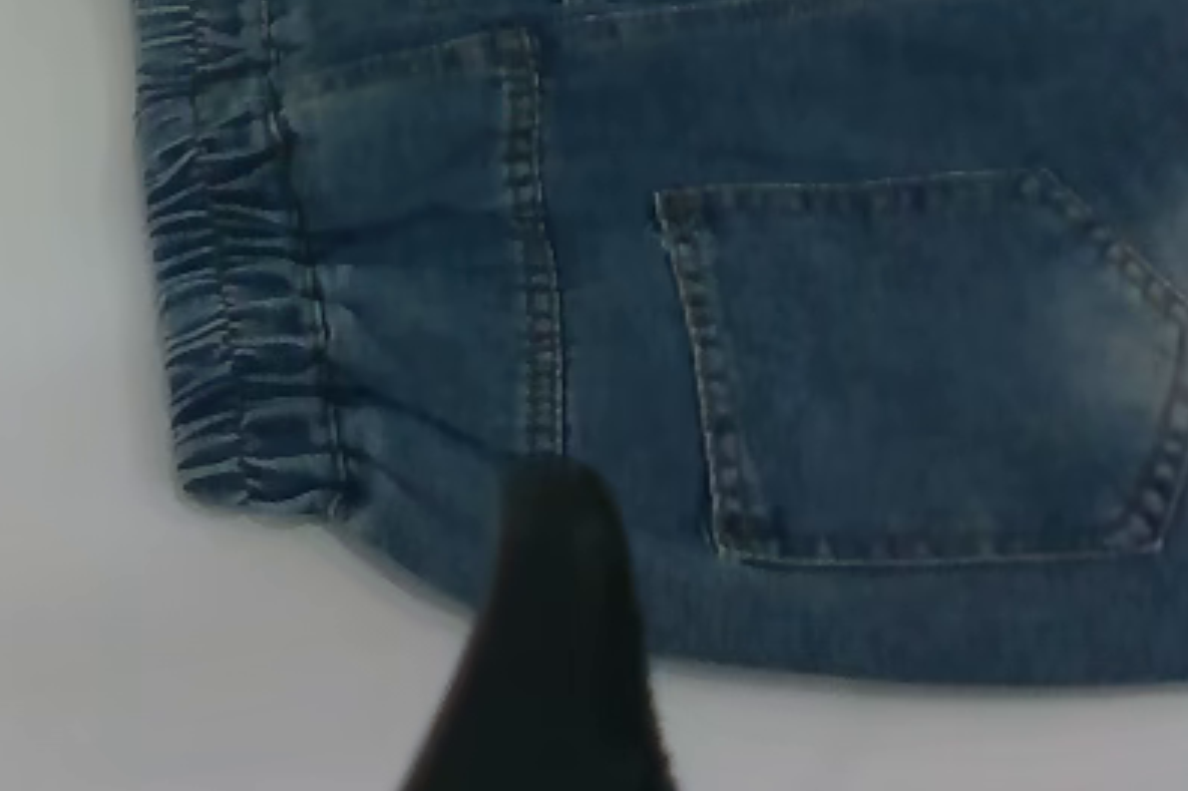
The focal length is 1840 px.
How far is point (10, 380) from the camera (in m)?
0.498
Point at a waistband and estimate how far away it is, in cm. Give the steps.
Location: (245, 326)
Opposite edges: (142, 167), (286, 149)
Apparent size = √((286 − 142)² + (167 − 149)²) = 145 px
Actual size ≈ 4.1 cm
Distance = focal length × actual size / apparent size = 1840 × 4.1 / 145 = 52.0 cm
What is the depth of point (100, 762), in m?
0.438
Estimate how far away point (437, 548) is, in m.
0.463
